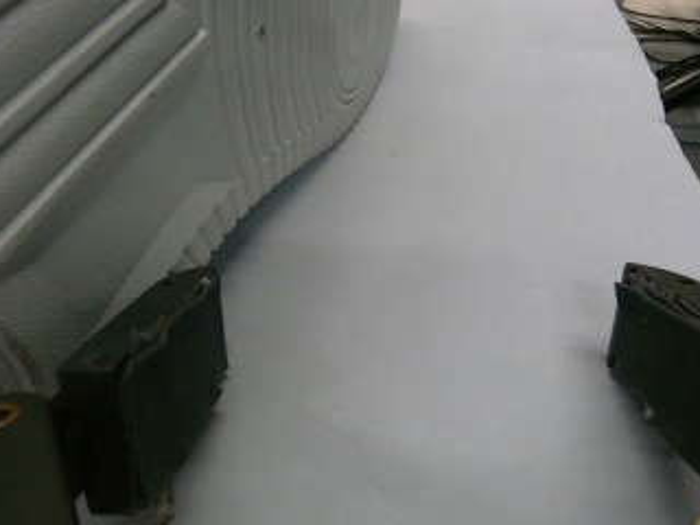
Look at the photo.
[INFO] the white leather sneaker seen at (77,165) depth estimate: 0.07 m
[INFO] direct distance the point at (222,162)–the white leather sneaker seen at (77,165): 0.03 m
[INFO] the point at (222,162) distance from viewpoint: 0.10 m
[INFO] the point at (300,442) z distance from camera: 0.09 m
